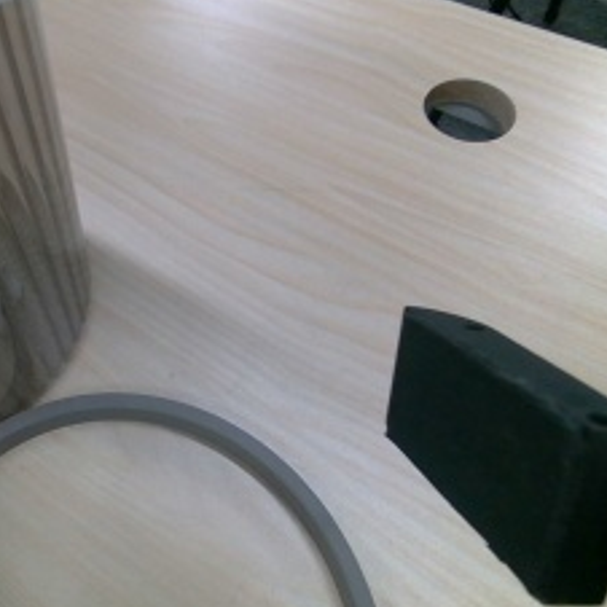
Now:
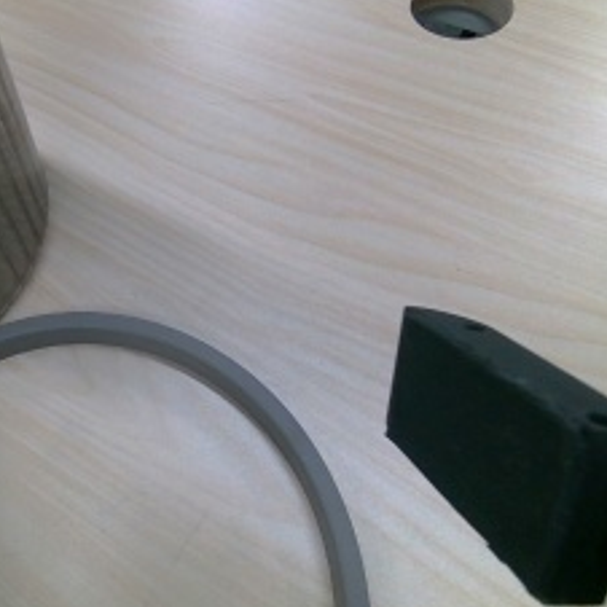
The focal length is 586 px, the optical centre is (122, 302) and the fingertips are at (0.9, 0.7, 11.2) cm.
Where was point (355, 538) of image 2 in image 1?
out of view
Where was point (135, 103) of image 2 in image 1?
[171, 184]
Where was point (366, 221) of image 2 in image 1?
[384, 314]
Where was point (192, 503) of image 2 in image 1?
[227, 578]
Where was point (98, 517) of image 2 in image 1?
[140, 588]
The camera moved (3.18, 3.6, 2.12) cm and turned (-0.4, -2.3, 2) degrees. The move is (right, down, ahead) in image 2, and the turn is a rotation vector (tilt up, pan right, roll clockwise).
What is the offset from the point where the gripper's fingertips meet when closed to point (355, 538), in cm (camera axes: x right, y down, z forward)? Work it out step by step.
Match in image 1: out of view, so can't triangulate
Estimated depth ~ 20.3 cm
Right of the camera = (x - centre x) * depth / focal length = (355 - 122) * 20.3 / 586 = 8.1 cm
Down from the camera = (y - centre y) * depth / focal length = (538 - 302) * 20.3 / 586 = 8.2 cm
From the fingertips = (right, down, depth) - fingertips = (8.1, 8.2, 20.3) - (0.9, 0.7, 11.2) = (7.2, 7.5, 9.1) cm
Would the fingertips close on that exact spot? no
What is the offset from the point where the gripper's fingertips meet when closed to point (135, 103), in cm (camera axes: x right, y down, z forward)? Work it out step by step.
Match in image 1: (171, 184)
Lens distortion: small
Without the rotation = (171, 184) rotated by (0.4, 2.3, -2) degrees = (191, 177)
Parallax in y = 177 - 103 = 74 px
Pixels from centre = 177 - 302 = -125 px
Depth = (focal length * move down - pixels from centre * move ahead) / parallax = (586 * 3.6 - (-125) * 2.12) / 74 = (2109.6 - (-265)) / 74 = 2374.6 / 74 = 32.1 cm
Right of the camera = (x - centre x) * depth / focal length = (135 - 122) * 32.1 / 586 = 0.7 cm
Down from the camera = (y - centre y) * depth / focal length = (103 - 302) * 32.1 / 586 = -10.9 cm
From the fingertips = (right, down, depth) - fingertips = (0.7, -10.9, 32.1) - (0.9, 0.7, 11.2) = (-0.2, -11.6, 20.9) cm
Would the fingertips close on that exact spot? no
